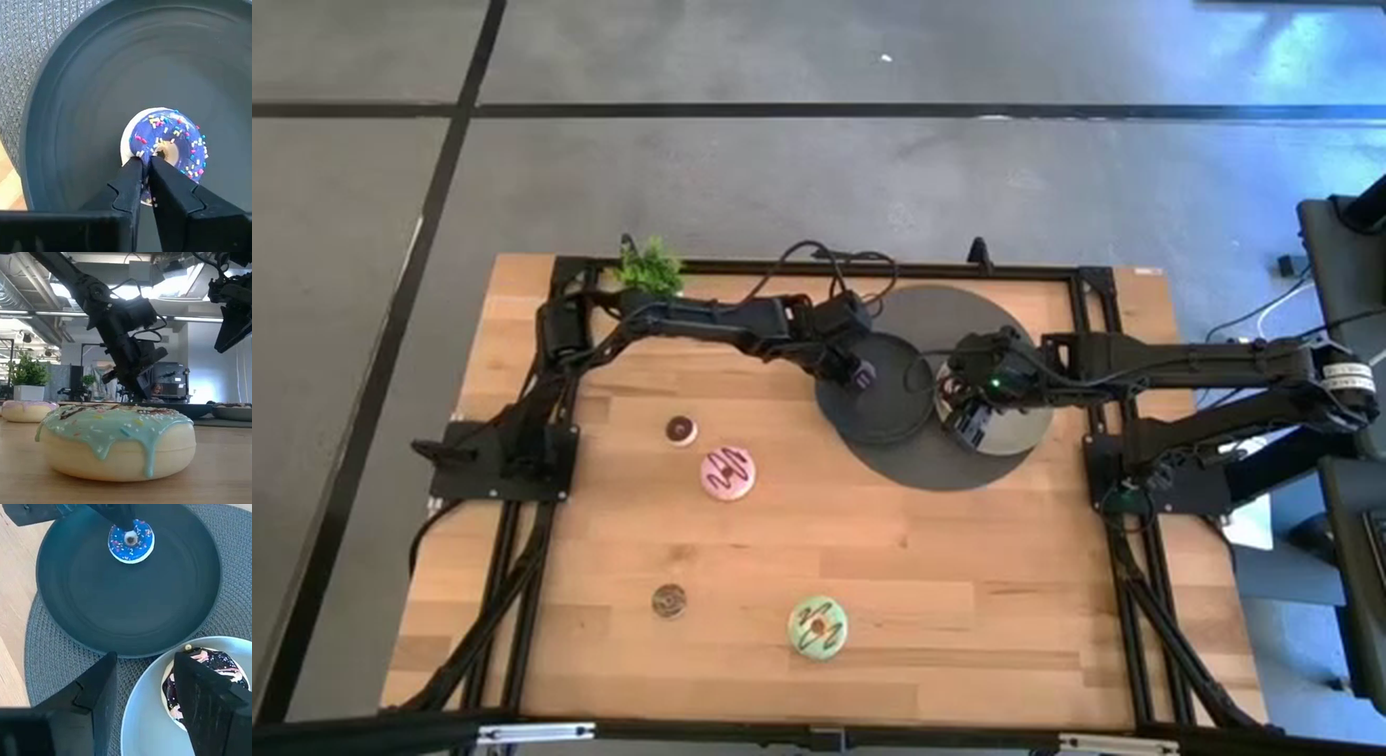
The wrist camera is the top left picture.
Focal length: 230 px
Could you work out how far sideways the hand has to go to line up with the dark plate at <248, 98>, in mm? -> 77 millimeters right
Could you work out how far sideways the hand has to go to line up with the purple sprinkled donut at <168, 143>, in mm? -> 11 millimeters right
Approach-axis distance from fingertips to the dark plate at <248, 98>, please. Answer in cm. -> 6.0 centimeters
